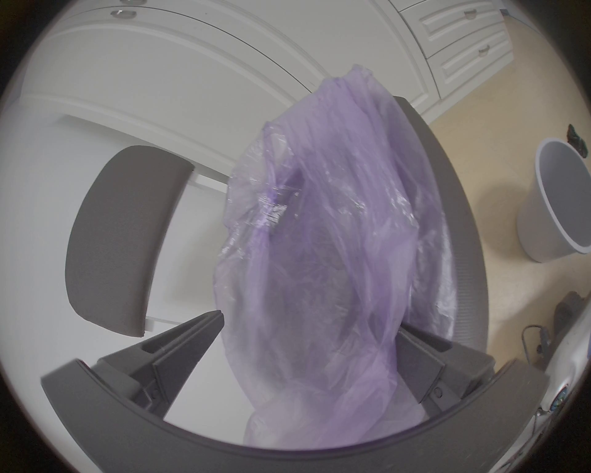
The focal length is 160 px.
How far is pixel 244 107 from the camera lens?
366 millimetres

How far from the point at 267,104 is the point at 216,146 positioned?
0.693 ft

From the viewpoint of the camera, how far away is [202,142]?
0.421m

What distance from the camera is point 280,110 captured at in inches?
15.46

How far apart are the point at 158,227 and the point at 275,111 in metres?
0.432

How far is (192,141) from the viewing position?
1.342 feet

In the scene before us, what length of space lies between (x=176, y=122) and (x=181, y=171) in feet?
0.760

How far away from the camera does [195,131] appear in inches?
15.25

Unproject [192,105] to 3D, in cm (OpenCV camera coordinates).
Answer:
(-29.2, -37.3, 32.2)

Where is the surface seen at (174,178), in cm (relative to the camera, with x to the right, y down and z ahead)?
(-25.9, -12.7, 28.0)

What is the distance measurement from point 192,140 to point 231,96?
0.188 metres

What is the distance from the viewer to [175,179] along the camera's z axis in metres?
0.282

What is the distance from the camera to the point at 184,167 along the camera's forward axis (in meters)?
0.297

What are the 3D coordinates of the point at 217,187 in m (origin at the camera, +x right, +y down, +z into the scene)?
(-0.190, -0.121, 0.358)

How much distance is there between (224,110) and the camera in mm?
360

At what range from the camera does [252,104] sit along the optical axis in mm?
365
